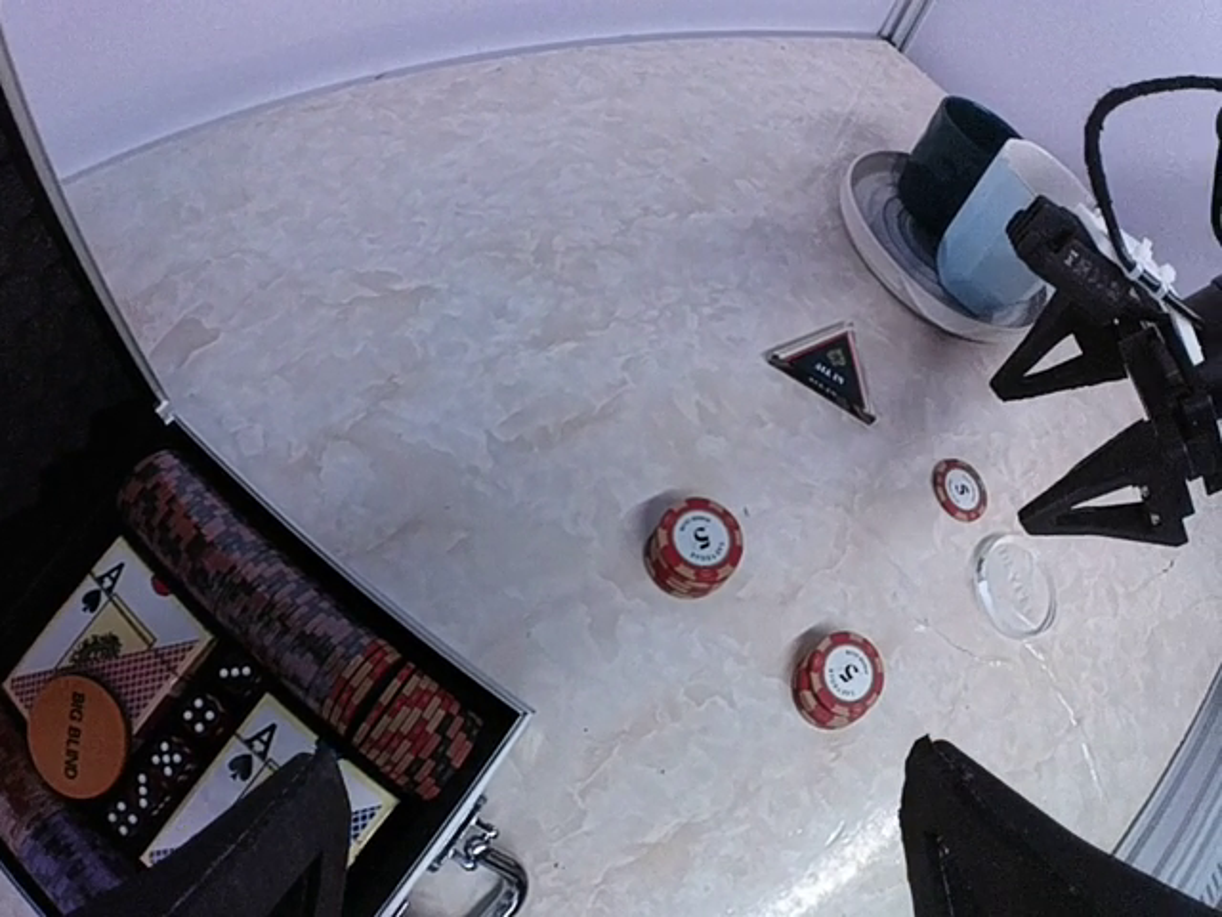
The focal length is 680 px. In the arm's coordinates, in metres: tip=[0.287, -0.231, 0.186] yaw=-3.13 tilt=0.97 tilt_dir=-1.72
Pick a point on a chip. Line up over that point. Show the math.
Chip: pixel (961, 491)
Going straight down, the gripper lands at: (523, 794)
Gap right in the image ≈ 0.246 m
Gap up in the image ≈ 0.152 m
Image right, in the arm's axes = (cos(yaw), sin(yaw)) = (cos(-3.13), sin(-3.13)) = (-1.000, -0.012)
Image up, in the arm's axes = (-sin(yaw), cos(yaw)) = (0.012, -1.000)
Move = gap right * image right + gap up * image up = 0.246 * (-1.000, -0.012) + 0.152 * (0.012, -1.000) = (-0.244, -0.155) m
New position = tip + move = (0.287, -0.231) + (-0.244, -0.155) = (0.043, -0.386) m
Distance to move = sqrt((-0.244)^2 + (-0.155)^2) = 0.289 m
Lined up before the move (within 0.02 m)? 0.289 >= 0.02, so no
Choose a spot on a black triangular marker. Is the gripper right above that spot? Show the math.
Black triangular marker: pixel (825, 362)
Going straight down, the gripper lands at: (523, 794)
Gap right in the image ≈ 0.163 m
Gap up in the image ≈ 0.226 m
Image right, in the arm's axes = (cos(yaw), sin(yaw)) = (cos(-3.13), sin(-3.13)) = (-1.000, -0.012)
Image up, in the arm's axes = (-sin(yaw), cos(yaw)) = (0.012, -1.000)
Move = gap right * image right + gap up * image up = 0.163 * (-1.000, -0.012) + 0.226 * (0.012, -1.000) = (-0.160, -0.228) m
New position = tip + move = (0.287, -0.231) + (-0.160, -0.228) = (0.127, -0.459) m
Distance to move = sqrt((-0.160)^2 + (-0.228)^2) = 0.279 m
Lined up (within 0.02 m)? 0.279 >= 0.02, so no
